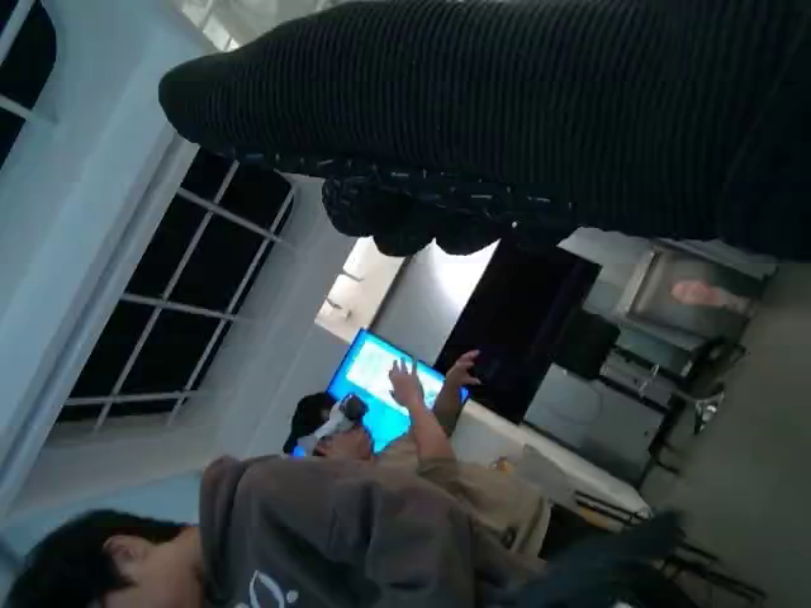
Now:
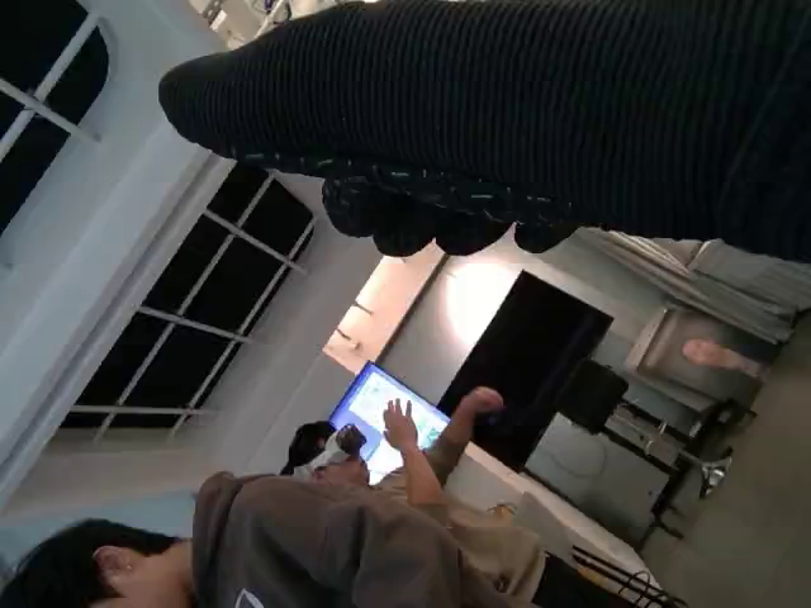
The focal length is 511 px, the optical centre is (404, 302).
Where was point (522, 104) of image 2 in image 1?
on the gripper
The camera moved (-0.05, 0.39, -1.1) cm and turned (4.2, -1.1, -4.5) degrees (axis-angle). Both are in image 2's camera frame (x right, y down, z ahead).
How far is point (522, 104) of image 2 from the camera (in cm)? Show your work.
In image 1: it moves with the camera, so can't triangulate
Depth ≈ 6.2 cm
